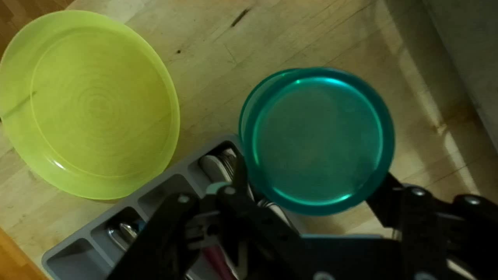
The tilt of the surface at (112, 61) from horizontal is 1 deg.
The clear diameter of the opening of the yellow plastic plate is 0.176 metres.
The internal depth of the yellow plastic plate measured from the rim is 0.018 metres.
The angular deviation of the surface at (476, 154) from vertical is 90 deg.
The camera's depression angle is 74 deg.
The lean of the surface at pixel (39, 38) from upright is 42 deg.
